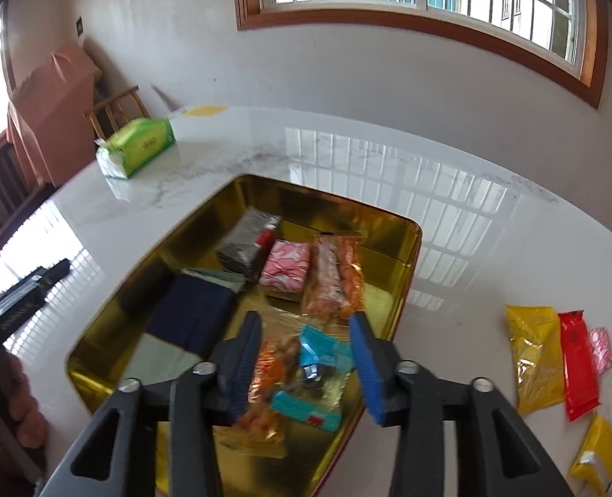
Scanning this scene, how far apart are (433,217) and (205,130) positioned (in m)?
0.448

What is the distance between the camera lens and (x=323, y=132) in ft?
1.378

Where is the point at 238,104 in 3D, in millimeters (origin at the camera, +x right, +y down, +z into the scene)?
(-333, -717, 1129)

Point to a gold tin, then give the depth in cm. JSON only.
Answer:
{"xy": [408, 243], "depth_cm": 19.7}

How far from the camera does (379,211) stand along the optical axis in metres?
0.196

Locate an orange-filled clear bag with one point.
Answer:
[264,387]

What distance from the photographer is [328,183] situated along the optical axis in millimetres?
311

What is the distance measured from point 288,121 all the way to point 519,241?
0.435m

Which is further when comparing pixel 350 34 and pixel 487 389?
pixel 350 34

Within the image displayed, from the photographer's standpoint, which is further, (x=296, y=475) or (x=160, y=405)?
(x=296, y=475)

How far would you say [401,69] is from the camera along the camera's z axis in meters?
0.739

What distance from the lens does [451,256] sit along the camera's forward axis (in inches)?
8.98

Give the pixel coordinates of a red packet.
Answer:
(579,362)

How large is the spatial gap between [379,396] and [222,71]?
1.388 metres

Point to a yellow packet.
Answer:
(536, 358)

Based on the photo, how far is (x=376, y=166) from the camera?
13.37 inches

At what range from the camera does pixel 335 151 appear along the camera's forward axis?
0.371m

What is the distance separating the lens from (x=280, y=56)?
0.880 metres

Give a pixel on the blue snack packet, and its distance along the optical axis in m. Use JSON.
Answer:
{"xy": [319, 370], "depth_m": 0.139}

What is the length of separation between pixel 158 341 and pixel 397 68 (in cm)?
102.6

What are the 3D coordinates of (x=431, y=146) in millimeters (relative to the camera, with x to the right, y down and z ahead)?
(219, -179, 393)

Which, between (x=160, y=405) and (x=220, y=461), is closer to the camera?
(x=160, y=405)
